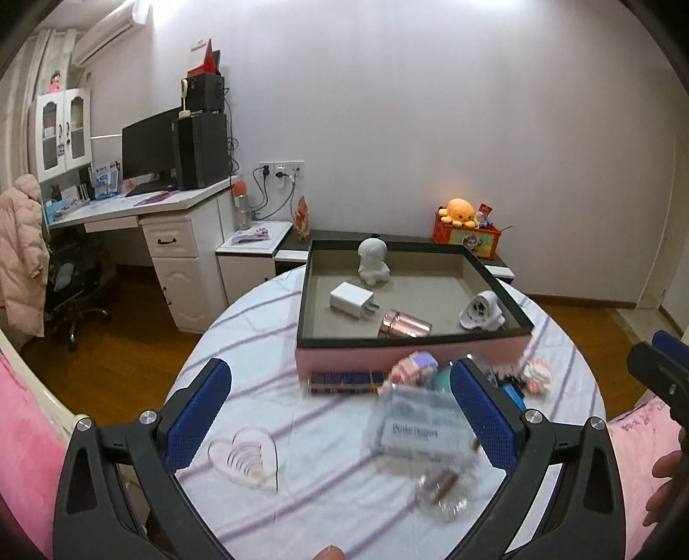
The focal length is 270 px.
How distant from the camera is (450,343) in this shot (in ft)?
0.83

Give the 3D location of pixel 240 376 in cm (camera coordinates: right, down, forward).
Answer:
(-10.6, 10.1, 26.3)

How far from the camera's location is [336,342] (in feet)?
0.81

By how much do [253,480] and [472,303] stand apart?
0.33 m

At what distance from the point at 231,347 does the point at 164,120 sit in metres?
1.47

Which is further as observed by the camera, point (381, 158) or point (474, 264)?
point (381, 158)

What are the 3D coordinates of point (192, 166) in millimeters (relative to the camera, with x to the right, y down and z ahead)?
(-675, -543, 1013)

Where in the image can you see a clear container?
(416,427)

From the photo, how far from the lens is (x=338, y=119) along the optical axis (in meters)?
1.16

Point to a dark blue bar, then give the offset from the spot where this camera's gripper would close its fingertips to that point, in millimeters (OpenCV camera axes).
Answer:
[345,381], offset (7, 64, 126)

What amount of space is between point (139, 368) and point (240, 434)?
1302mm

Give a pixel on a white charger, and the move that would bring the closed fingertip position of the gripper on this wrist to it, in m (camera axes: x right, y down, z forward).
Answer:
(351, 298), offset (0.018, -0.015, 0.222)

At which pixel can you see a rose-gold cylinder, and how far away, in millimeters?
[405, 323], 279 millimeters

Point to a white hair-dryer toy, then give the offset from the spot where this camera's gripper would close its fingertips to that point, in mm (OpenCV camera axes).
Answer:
[481, 309], offset (194, 0, 191)

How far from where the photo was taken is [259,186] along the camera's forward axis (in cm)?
136.8

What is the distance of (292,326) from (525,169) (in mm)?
1590

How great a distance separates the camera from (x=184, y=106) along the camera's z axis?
2.896 ft

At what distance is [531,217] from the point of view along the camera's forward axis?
4.279ft

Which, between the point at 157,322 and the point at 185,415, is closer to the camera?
the point at 185,415

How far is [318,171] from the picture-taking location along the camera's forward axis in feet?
4.32

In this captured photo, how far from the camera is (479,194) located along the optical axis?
4.227 ft

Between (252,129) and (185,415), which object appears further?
(252,129)

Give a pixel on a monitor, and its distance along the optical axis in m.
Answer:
(151, 149), 1.099 m
